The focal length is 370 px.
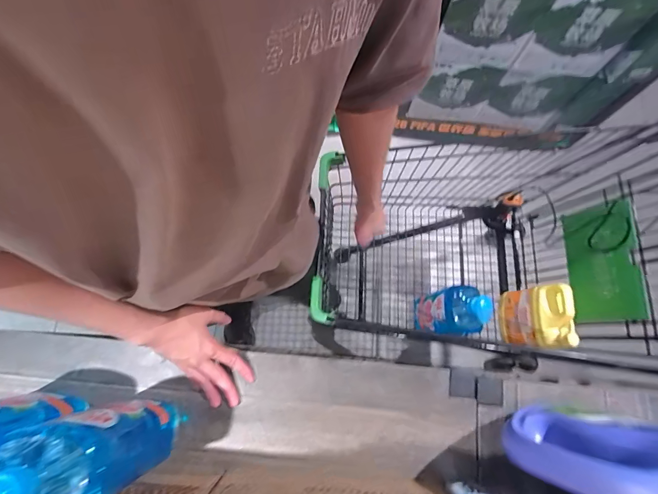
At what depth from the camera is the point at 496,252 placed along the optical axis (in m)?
1.060

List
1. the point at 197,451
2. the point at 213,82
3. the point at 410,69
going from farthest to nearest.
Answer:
1. the point at 197,451
2. the point at 410,69
3. the point at 213,82

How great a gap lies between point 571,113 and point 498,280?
0.699 meters

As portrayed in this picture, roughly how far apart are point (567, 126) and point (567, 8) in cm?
44.9

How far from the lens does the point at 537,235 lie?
97.4 centimetres

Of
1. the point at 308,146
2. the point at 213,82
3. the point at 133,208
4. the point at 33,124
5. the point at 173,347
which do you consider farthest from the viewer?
the point at 173,347

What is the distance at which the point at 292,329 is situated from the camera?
1360 mm

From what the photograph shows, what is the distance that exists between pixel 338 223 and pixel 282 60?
30.50 inches

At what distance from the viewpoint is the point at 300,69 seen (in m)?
0.255

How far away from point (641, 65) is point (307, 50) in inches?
51.36

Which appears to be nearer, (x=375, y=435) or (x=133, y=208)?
(x=133, y=208)

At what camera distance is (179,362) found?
497 millimetres

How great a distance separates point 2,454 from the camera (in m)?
0.350

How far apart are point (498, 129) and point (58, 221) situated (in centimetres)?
151.6

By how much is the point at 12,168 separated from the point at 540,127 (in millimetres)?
1549

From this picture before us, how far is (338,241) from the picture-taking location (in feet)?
3.247

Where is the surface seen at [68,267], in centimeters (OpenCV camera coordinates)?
(-21.4, 1.6, 30.0)

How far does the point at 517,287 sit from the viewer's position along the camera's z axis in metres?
1.029

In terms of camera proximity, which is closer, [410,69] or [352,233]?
[410,69]

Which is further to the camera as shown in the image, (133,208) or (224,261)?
(224,261)

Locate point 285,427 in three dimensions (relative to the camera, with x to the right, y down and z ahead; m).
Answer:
(-0.064, 0.268, 0.544)

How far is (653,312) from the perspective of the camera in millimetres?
725

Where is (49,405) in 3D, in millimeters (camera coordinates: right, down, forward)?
(-360, 205, 472)
